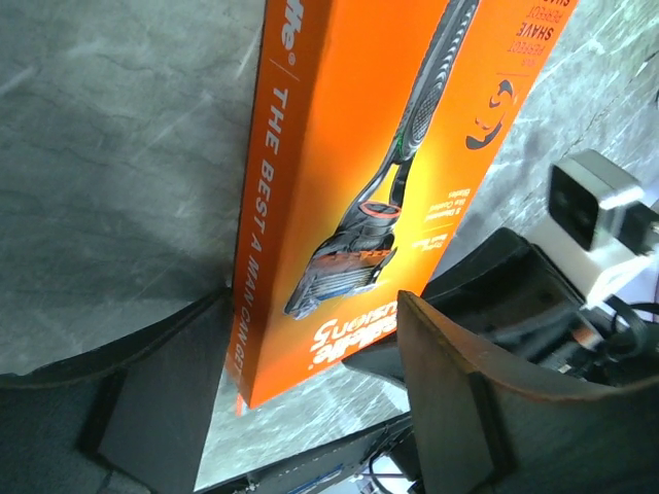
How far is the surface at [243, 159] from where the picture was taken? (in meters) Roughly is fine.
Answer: About 0.12 m.
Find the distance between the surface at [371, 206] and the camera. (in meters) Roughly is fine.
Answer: About 0.13 m.
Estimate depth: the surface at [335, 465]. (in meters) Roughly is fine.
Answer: About 0.51 m.
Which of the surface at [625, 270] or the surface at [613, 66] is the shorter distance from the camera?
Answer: The surface at [625, 270].
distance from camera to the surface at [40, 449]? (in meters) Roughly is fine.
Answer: About 0.06 m.
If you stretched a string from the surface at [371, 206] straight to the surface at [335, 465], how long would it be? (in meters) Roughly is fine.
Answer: About 0.48 m.
